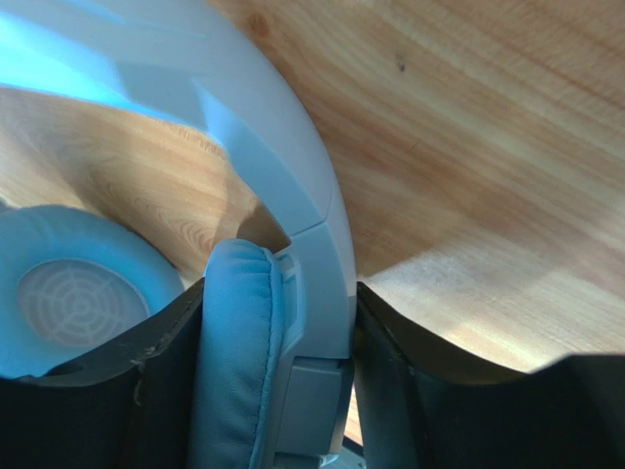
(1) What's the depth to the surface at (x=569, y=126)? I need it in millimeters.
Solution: 84
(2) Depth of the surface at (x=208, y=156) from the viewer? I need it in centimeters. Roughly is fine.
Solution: 14
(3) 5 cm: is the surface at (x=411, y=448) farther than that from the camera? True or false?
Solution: true
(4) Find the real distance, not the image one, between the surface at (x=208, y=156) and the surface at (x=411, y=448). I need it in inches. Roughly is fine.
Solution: 4
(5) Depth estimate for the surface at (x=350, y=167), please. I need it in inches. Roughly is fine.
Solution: 5
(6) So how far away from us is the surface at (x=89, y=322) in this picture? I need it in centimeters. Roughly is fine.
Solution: 18
